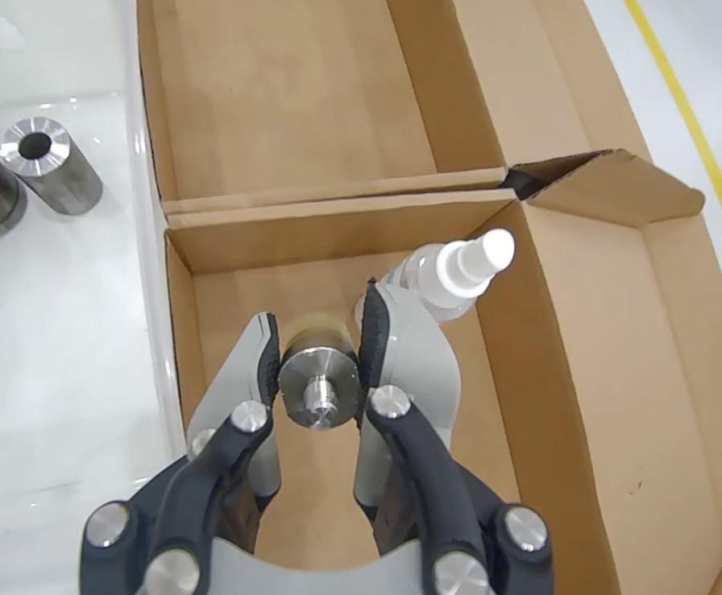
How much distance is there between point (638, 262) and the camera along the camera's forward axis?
1.145 ft

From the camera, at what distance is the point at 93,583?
56 millimetres

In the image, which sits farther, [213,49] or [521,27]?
[521,27]

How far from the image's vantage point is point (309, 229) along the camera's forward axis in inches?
9.06

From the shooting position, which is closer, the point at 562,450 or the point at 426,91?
the point at 562,450

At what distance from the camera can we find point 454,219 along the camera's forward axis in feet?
0.857

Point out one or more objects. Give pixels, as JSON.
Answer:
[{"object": "small silver cylinder", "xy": [318, 382]}]

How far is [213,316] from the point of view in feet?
0.818

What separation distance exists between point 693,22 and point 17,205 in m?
2.502

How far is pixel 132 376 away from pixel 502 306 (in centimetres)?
25.3

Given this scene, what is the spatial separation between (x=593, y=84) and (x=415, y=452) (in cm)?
48.7

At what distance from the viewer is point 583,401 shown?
231mm

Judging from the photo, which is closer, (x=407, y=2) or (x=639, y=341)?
(x=639, y=341)

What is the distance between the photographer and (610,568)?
212mm

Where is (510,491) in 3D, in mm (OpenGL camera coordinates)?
(106, -140, -273)

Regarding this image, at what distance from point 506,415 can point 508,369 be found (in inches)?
1.41

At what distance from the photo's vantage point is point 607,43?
141.2cm

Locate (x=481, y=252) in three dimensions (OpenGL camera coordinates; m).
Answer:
(0.045, 0.017, -0.149)
